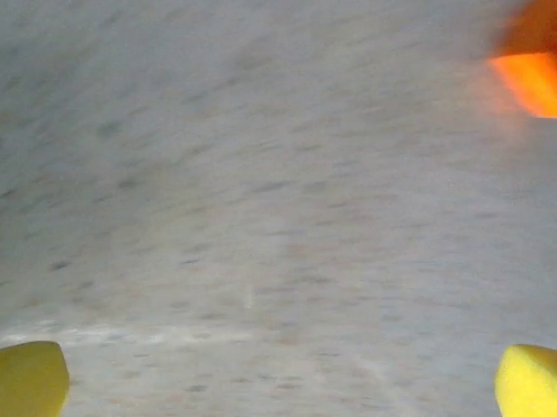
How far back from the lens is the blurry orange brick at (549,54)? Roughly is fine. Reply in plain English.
Somewhere near 0.18 m.

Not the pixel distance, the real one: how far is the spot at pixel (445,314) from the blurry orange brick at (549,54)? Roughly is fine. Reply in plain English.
Just about 0.12 m.

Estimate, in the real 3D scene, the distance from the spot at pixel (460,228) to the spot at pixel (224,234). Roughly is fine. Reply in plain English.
approx 0.12 m

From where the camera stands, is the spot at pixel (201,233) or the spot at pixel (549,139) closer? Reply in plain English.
The spot at pixel (201,233), I think.

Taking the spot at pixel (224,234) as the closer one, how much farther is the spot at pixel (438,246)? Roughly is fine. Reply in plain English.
Depth difference is 0.06 m.

